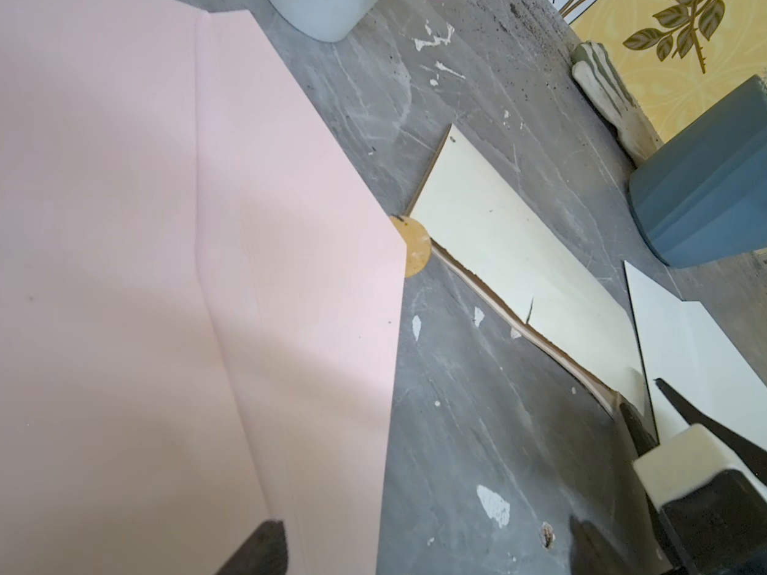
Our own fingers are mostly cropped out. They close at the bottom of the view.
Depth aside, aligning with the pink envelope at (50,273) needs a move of 101mm left and 46mm up.
